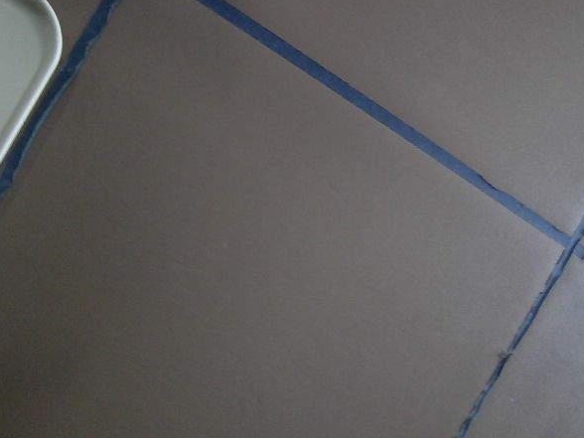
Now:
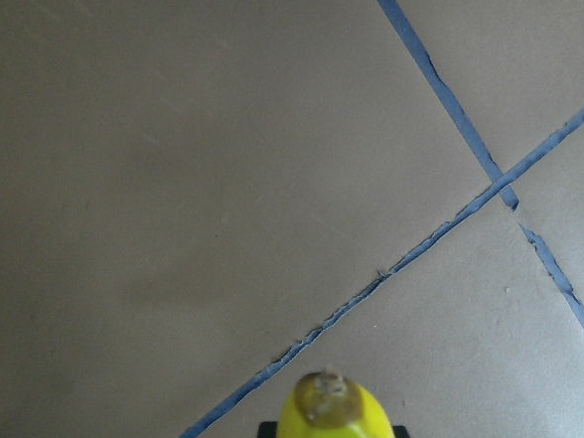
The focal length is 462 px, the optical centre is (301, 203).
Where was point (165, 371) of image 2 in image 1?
out of view
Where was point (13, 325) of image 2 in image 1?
out of view
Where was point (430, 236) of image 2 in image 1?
[531, 310]
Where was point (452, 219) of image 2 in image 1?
[543, 288]
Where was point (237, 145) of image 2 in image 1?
[358, 305]
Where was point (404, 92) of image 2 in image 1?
[472, 210]
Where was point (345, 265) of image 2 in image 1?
[471, 362]
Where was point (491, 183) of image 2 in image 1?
[564, 248]
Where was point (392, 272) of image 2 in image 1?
[511, 351]
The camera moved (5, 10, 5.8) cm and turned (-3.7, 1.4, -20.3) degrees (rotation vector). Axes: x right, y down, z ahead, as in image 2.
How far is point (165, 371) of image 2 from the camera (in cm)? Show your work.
In image 1: out of view, so can't triangulate
Estimated depth ~ 33.1 cm
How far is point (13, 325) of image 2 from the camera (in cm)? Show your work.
In image 1: out of view, so can't triangulate
Estimated depth ~ 30.0 cm
